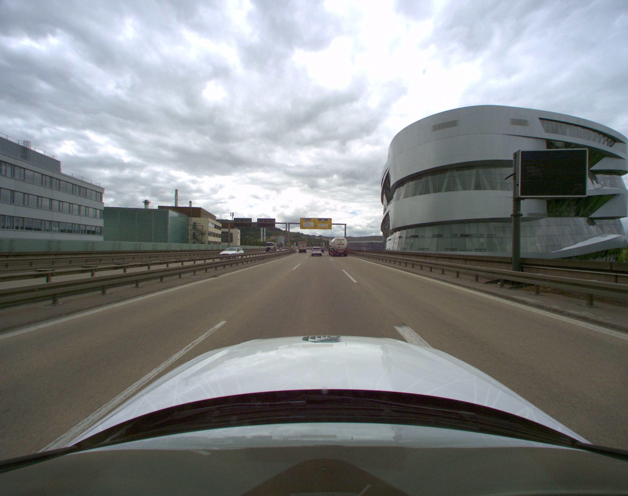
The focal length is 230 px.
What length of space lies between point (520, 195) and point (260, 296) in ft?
30.7

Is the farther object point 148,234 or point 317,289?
point 148,234

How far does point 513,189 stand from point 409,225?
61764mm

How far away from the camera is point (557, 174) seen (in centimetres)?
788

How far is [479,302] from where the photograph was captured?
20.8 feet

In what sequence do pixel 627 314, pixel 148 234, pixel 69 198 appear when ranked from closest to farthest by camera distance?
pixel 627 314 < pixel 69 198 < pixel 148 234

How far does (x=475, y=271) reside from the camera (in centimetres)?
912

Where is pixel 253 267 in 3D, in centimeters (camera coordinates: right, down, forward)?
(-539, 167, 1947)

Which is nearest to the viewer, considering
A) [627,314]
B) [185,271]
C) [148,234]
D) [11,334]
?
[11,334]

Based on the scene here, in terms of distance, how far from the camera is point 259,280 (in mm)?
11194

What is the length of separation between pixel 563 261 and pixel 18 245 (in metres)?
31.3

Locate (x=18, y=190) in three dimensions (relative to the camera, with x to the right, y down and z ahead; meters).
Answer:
(-43.78, -8.11, 34.31)

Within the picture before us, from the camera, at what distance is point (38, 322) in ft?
16.4

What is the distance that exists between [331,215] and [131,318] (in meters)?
55.9

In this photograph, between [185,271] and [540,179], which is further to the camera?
[185,271]

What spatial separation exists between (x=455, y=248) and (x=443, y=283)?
57277mm

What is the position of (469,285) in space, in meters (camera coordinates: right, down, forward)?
(5.53, 1.42, 8.63)

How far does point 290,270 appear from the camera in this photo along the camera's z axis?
16.3 m

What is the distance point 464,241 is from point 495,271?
5879 centimetres

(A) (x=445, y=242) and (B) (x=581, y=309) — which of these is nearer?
(B) (x=581, y=309)

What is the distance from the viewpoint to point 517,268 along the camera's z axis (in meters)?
8.35

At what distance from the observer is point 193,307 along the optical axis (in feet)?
20.7

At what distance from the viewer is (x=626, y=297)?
15.0ft
